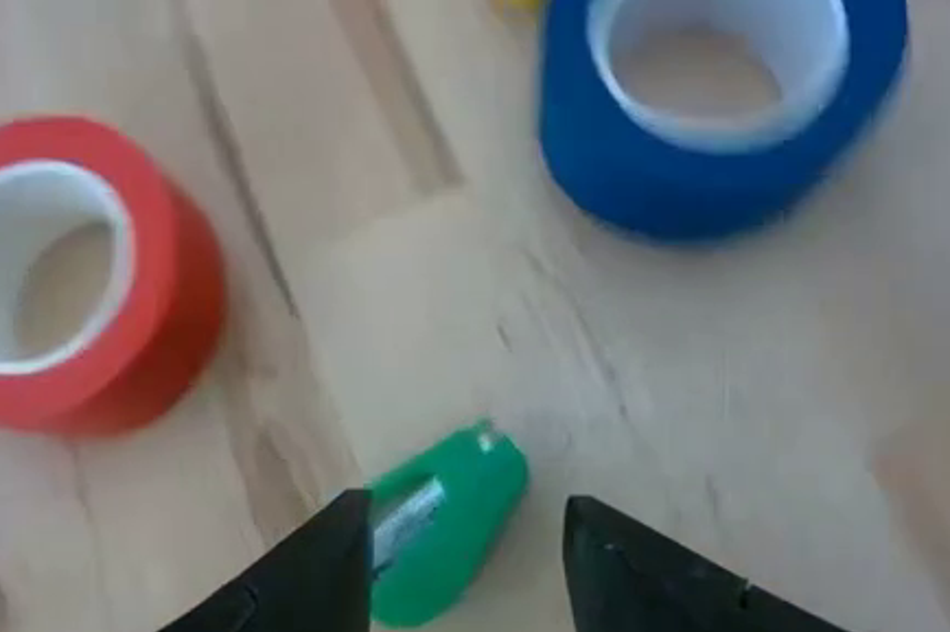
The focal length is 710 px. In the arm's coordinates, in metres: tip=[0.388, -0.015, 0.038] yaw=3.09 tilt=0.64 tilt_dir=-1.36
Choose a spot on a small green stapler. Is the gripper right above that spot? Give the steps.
Small green stapler: at (443, 525)
Spot straight below the gripper: (476, 530)
Error right in the picture: about -0.006 m
Error up in the picture: about 0.001 m
Picture right, in the arm's axes = (cos(yaw), sin(yaw)) = (cos(3.09), sin(3.09)) = (-0.999, 0.052)
Picture up, in the arm's axes = (-sin(yaw), cos(yaw)) = (-0.052, -0.999)
Move = error right * picture right + error up * picture up = -0.006 * (-0.999, 0.052) + 0.001 * (-0.052, -0.999) = (0.006, -0.001) m
Goal = tip + move = (0.388, -0.015) + (0.006, -0.001) = (0.394, -0.016) m
Distance to move = sqrt(0.006^2 + (-0.001)^2) = 0.006 m
Lined up (within 0.02 m)? 0.006 < 0.02, so yes
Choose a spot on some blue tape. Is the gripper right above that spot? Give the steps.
Blue tape: at (716, 99)
Spot straight below the gripper: (476, 530)
Error right in the picture: about 0.051 m
Error up in the picture: about 0.088 m
Picture right, in the arm's axes = (cos(yaw), sin(yaw)) = (cos(3.09), sin(3.09)) = (-0.999, 0.052)
Picture up, in the arm's axes = (-sin(yaw), cos(yaw)) = (-0.052, -0.999)
Move = error right * picture right + error up * picture up = 0.051 * (-0.999, 0.052) + 0.088 * (-0.052, -0.999) = (-0.056, -0.085) m
Goal = tip + move = (0.388, -0.015) + (-0.056, -0.085) = (0.332, -0.100) m
Distance to move = sqrt((-0.056)^2 + (-0.085)^2) = 0.102 m
Lined up (within 0.02 m)? 0.102 >= 0.02, so no
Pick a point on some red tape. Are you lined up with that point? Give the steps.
Red tape: at (49, 274)
Spot straight below the gripper: (476, 530)
Error right in the picture: about -0.097 m
Error up in the picture: about 0.060 m
Picture right, in the arm's axes = (cos(yaw), sin(yaw)) = (cos(3.09), sin(3.09)) = (-0.999, 0.052)
Picture up, in the arm's axes = (-sin(yaw), cos(yaw)) = (-0.052, -0.999)
Move = error right * picture right + error up * picture up = -0.097 * (-0.999, 0.052) + 0.060 * (-0.052, -0.999) = (0.094, -0.065) m
Goal = tip + move = (0.388, -0.015) + (0.094, -0.065) = (0.482, -0.080) m
Distance to move = sqrt(0.094^2 + (-0.065)^2) = 0.114 m
Lined up (within 0.02 m)? 0.114 >= 0.02, so no
